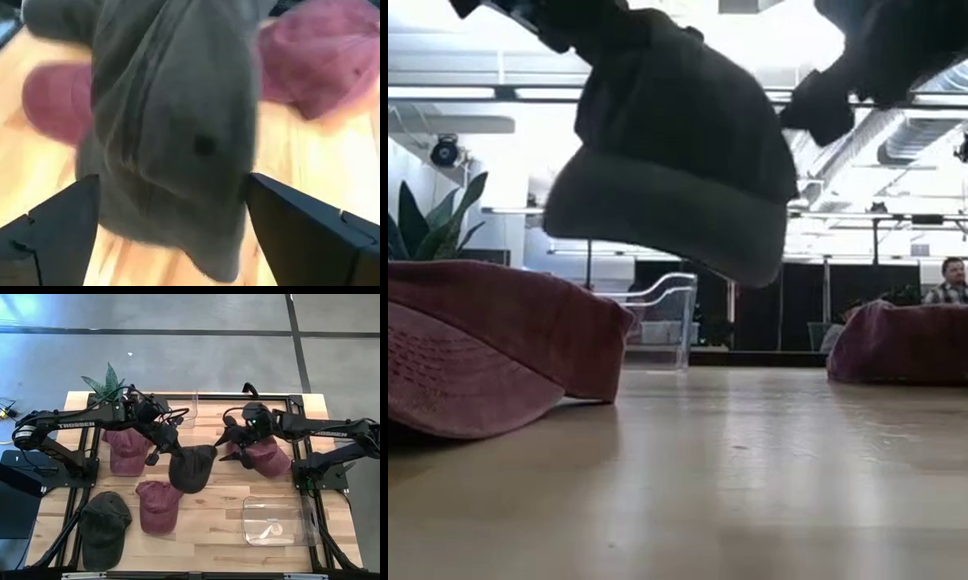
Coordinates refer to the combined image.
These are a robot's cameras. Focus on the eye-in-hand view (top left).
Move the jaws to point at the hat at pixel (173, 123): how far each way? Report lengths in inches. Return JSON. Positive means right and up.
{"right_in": -0.1, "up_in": 0.7}
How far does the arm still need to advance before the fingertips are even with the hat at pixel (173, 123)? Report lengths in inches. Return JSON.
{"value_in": 0.6}
